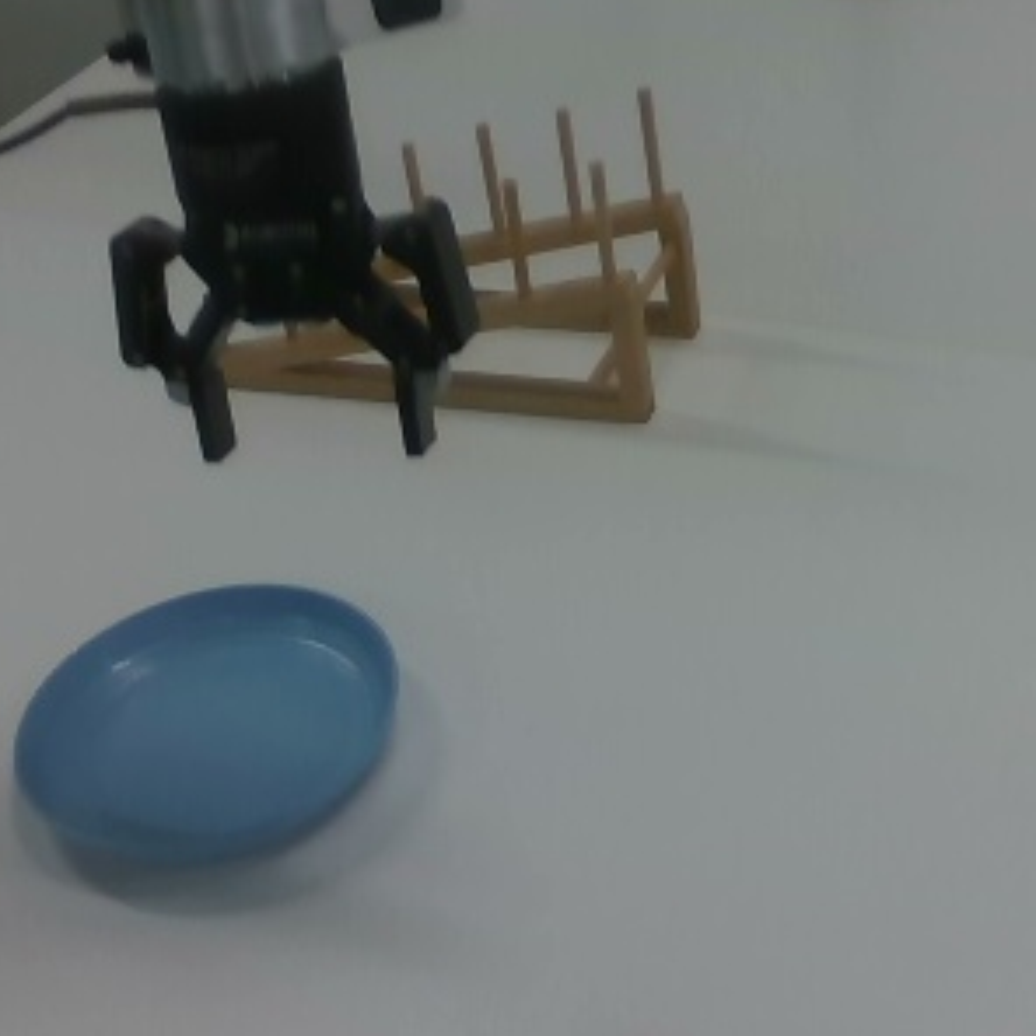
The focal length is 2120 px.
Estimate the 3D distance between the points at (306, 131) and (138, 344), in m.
0.131
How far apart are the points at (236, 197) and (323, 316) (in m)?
0.067
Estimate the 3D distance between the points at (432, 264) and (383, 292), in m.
0.040
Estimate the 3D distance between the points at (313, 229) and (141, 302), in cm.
8.6
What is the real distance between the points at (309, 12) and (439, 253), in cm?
10.8
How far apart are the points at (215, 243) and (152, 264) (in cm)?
3.3
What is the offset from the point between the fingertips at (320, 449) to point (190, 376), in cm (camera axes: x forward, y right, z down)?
-1.1, -5.3, -3.1
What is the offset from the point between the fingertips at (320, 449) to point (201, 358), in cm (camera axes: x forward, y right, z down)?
-1.6, -4.8, -3.8
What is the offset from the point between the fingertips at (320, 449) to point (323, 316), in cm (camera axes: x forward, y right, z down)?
-3.6, 0.5, -5.5
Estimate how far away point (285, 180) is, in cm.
82.2
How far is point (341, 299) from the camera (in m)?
0.850
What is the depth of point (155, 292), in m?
0.887
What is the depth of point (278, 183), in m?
0.821
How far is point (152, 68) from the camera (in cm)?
81.0
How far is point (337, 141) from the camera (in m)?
0.835
